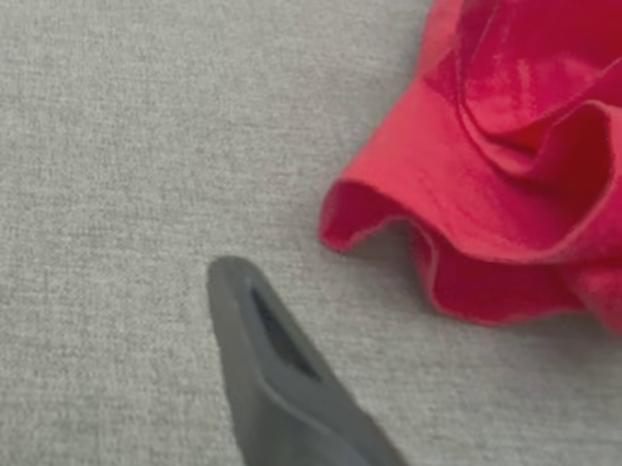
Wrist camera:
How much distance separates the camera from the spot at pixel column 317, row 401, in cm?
8.2 cm.

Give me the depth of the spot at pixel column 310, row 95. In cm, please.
22.5 cm.

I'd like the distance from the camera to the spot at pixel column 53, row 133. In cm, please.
17.9 cm.

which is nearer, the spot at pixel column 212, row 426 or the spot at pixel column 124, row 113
The spot at pixel column 212, row 426.

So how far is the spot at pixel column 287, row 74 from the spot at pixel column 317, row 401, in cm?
16.1 cm.

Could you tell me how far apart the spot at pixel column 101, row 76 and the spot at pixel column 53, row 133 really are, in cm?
3.1 cm.

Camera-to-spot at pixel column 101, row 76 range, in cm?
20.2 cm.

